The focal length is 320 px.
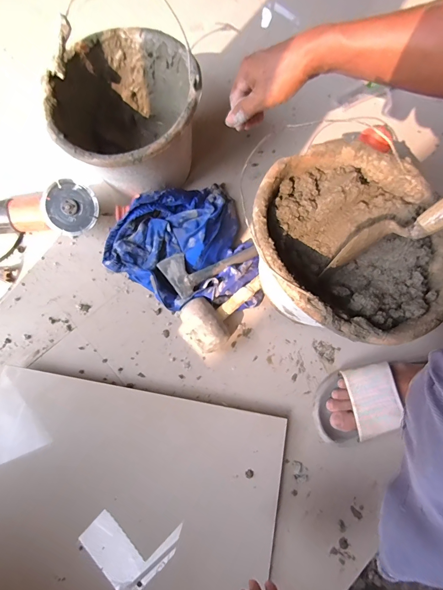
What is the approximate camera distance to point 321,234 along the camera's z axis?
0.47m

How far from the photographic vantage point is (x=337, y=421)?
511 millimetres

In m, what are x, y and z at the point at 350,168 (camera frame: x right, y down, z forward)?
(0.183, -0.180, 0.451)

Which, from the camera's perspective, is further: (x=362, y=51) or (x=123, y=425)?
(x=123, y=425)

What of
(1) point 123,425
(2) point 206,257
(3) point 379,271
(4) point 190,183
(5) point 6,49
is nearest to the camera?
(3) point 379,271

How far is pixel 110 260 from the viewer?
1.999ft

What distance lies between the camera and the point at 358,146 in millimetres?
436

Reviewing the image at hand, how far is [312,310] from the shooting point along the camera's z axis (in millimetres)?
377

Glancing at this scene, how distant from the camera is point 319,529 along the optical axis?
0.49 metres

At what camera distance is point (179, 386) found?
0.56 m

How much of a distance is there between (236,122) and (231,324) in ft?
1.08

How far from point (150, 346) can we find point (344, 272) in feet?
1.17

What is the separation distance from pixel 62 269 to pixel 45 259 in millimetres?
42

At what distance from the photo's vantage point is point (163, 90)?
637mm

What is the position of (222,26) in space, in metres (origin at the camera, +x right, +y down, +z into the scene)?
(0.002, -0.706, 0.832)

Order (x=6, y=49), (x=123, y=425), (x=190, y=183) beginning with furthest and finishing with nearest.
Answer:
(x=6, y=49) > (x=190, y=183) > (x=123, y=425)

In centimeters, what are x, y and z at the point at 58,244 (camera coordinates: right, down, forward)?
(-33.2, -10.4, 64.6)

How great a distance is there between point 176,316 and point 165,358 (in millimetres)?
79

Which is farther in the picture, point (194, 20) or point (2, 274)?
point (194, 20)

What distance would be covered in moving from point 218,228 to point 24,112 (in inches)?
22.24

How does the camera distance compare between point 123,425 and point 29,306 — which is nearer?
point 123,425

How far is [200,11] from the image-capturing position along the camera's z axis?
2.754 feet

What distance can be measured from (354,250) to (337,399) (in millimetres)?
251
